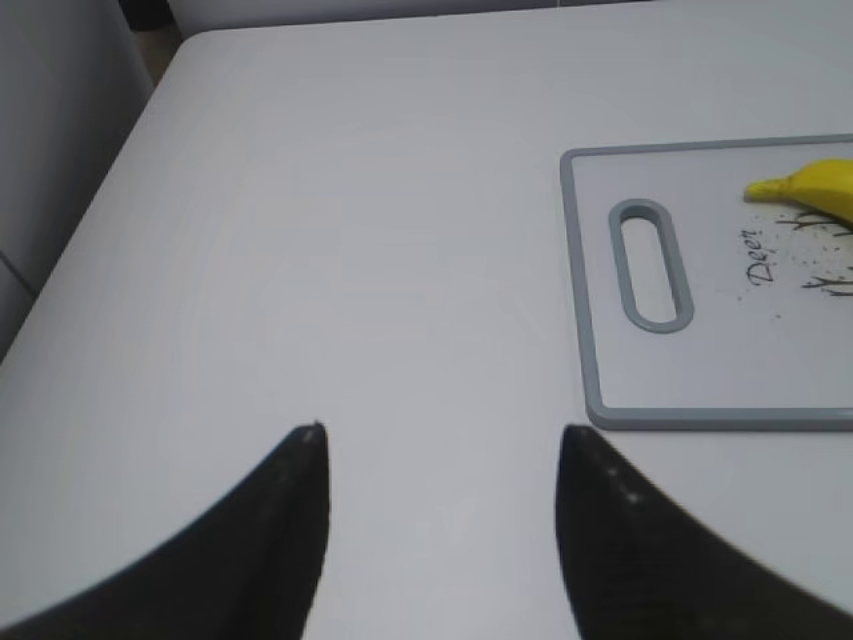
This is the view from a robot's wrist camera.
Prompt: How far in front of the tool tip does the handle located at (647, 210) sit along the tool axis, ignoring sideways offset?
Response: The approach depth from the fingertips to the handle is about 13.6 inches.

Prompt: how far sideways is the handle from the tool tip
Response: To be in line with the handle, the fingertips should slide 5.7 inches right.

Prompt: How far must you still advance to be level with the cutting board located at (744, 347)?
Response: The forward offset of the cutting board from the gripper's fingertips along the gripper's axis is 9.5 inches.

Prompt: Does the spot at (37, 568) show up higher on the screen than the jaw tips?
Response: No.

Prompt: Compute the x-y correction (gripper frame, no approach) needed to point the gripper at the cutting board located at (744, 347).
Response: The alignment correction needed for the cutting board located at (744, 347) in the gripper's own frame is 6.9 inches right and 3.3 inches down.

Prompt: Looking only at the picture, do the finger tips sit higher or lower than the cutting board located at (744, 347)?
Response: The finger tips are lower in the picture.

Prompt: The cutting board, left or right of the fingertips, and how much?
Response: The left/right gap between the gripper fingers and the cutting board measures 6.9 inches right.

